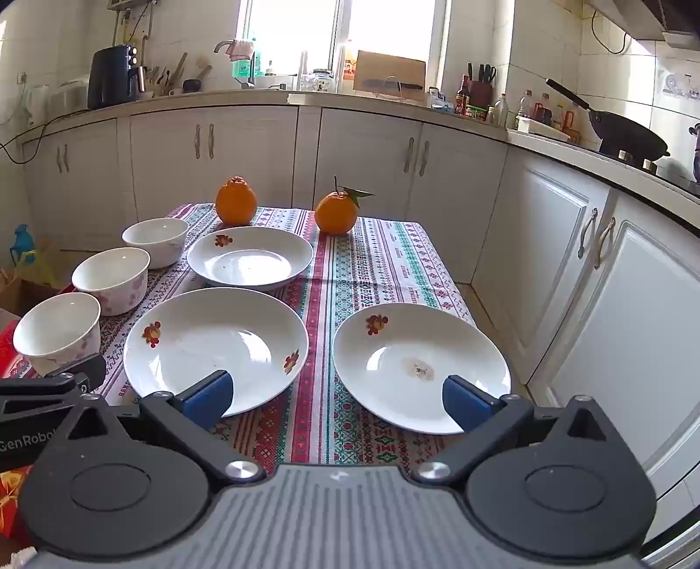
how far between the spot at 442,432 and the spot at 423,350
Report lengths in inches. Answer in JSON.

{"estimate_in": 5.2}

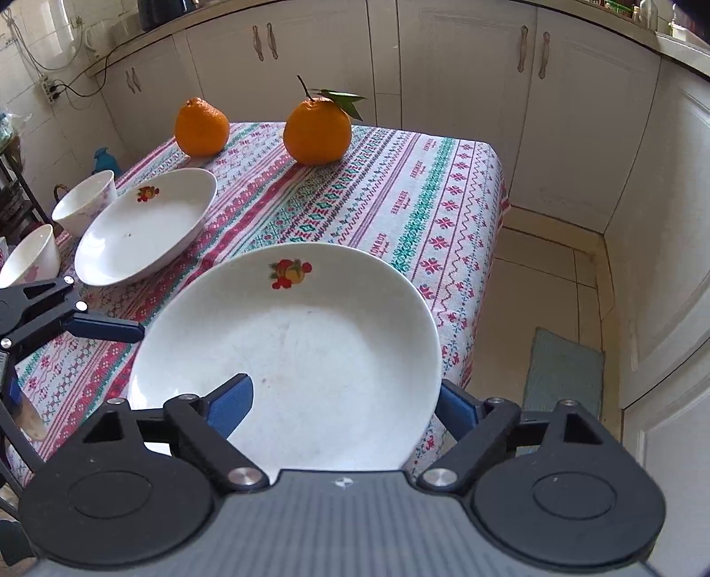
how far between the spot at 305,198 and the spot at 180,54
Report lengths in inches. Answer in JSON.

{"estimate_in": 50.2}

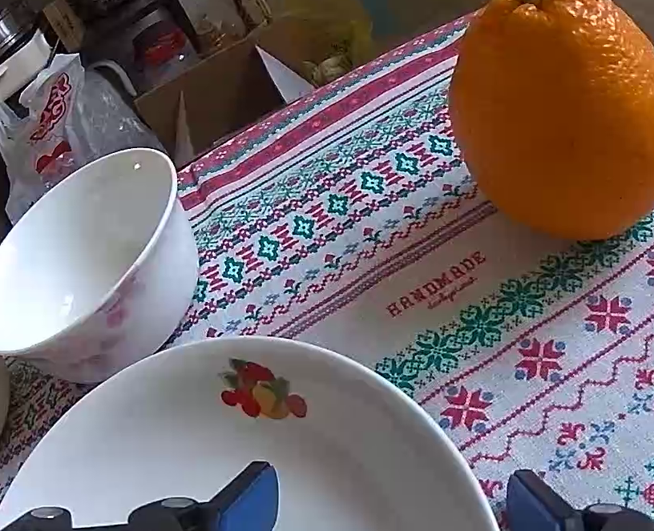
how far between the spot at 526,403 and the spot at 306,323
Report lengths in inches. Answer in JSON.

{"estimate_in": 3.6}

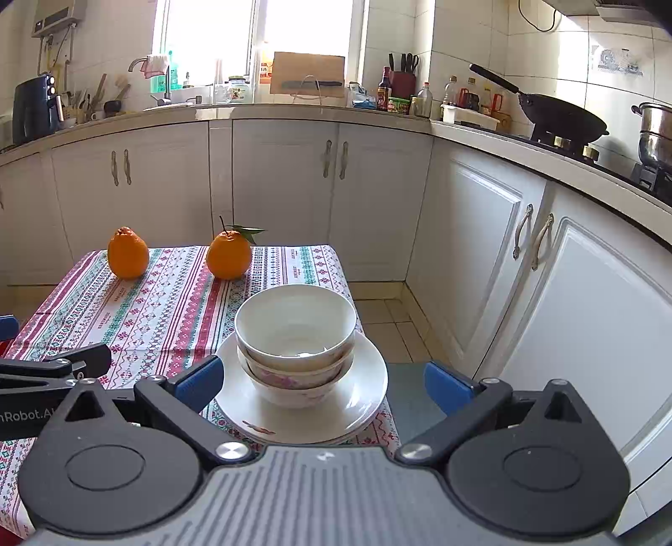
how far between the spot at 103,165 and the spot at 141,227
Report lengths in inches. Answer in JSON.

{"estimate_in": 12.5}

